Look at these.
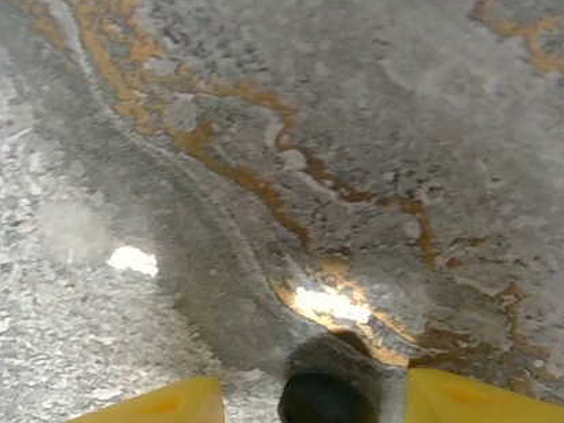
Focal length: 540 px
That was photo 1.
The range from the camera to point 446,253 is 8.1 centimeters.
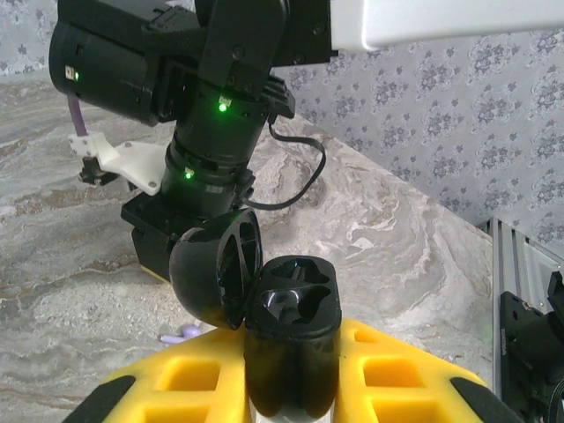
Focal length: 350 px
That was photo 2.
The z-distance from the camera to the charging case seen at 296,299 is 7.9 centimeters.
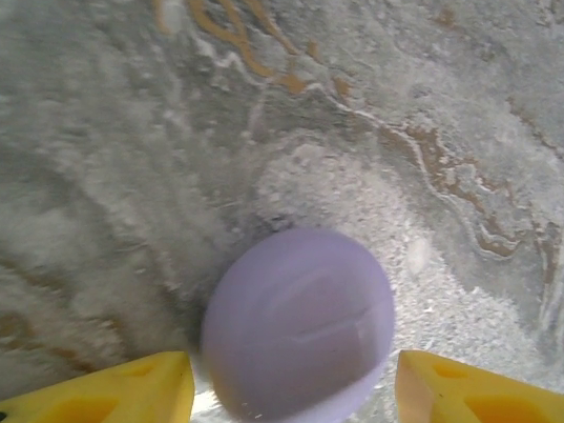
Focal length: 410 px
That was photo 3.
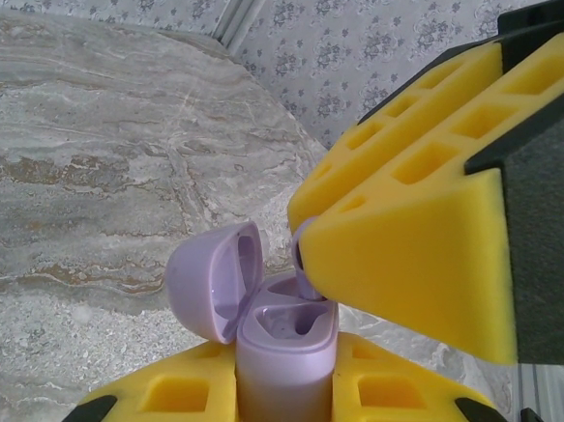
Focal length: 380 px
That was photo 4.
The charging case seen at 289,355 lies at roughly 6.7 centimeters from the camera.
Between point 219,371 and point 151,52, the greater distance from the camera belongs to point 151,52.
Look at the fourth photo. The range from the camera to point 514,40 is 8.8 centimeters.
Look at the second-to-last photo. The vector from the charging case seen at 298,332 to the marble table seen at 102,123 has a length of 5.5 centimeters.
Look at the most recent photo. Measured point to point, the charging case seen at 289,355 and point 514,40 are 8.6 centimeters apart.
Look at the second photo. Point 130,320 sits 29.4 centimeters from the camera.
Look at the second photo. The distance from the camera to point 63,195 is 35.6 centimeters.
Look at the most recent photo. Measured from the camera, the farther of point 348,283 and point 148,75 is point 148,75.
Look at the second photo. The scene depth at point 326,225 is 47.7 centimeters.
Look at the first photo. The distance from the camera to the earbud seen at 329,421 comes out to 8.7 centimeters.
